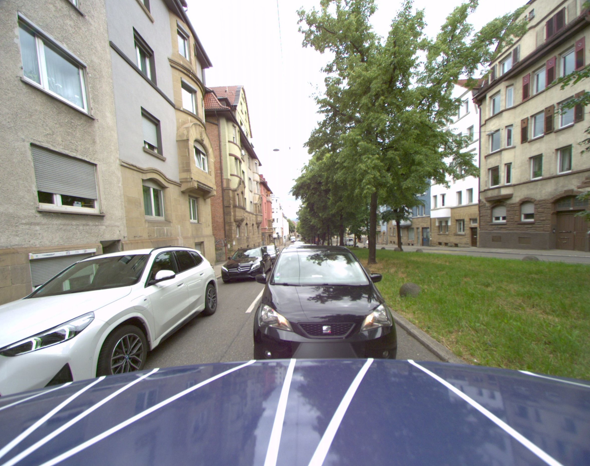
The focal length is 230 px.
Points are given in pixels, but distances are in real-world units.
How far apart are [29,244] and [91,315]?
17.7 feet

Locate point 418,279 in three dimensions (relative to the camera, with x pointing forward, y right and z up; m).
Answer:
(7.39, 4.01, -1.53)

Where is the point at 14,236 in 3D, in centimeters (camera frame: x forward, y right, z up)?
(530, -658, -10)

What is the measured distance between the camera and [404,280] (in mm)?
7653

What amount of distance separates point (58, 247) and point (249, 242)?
23377mm

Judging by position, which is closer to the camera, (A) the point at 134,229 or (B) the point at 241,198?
(A) the point at 134,229

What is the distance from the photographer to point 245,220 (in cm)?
2820

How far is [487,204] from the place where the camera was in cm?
2252

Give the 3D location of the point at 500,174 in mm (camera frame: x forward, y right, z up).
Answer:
(20441, 17946, 5050)

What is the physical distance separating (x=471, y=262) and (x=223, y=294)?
10930 millimetres

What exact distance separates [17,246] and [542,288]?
12057 millimetres

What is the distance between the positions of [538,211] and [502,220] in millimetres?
3480

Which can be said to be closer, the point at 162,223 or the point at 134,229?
the point at 134,229

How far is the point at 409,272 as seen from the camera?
8.92m

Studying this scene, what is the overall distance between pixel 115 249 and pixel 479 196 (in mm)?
29730

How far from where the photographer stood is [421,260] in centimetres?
1225

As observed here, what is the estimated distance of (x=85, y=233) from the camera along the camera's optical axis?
23.2ft

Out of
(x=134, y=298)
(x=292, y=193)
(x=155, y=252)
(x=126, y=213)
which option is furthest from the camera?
(x=292, y=193)

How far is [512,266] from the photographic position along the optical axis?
338 inches

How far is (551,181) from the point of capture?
662 inches

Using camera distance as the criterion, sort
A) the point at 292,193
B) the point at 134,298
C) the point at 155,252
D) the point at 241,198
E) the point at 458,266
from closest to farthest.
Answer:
the point at 134,298
the point at 458,266
the point at 155,252
the point at 292,193
the point at 241,198

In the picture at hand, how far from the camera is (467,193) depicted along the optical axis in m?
25.2

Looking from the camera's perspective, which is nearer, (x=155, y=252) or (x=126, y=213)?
(x=126, y=213)
